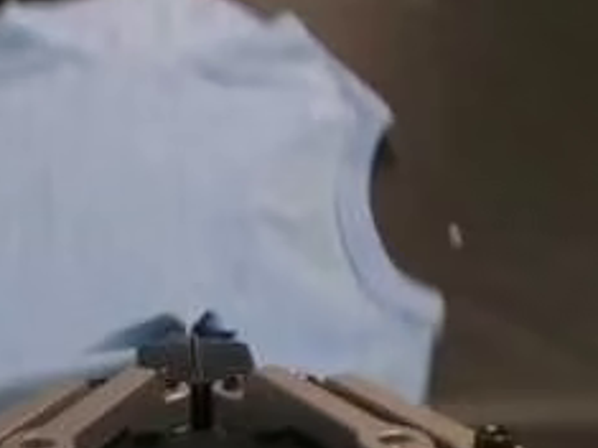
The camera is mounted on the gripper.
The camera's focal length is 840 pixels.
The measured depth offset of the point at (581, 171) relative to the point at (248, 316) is 10.8 centimeters.
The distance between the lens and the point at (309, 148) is 47.0 centimeters.
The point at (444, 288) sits 38.5 centimeters from the camera.
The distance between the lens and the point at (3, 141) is 47.4 centimeters.
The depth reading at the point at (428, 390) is 33.2 centimeters.
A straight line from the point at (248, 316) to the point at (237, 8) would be 34.1 centimeters long.
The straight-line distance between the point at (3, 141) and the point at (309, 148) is 17.9 centimeters.
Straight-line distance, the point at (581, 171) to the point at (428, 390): 19.0 centimeters.
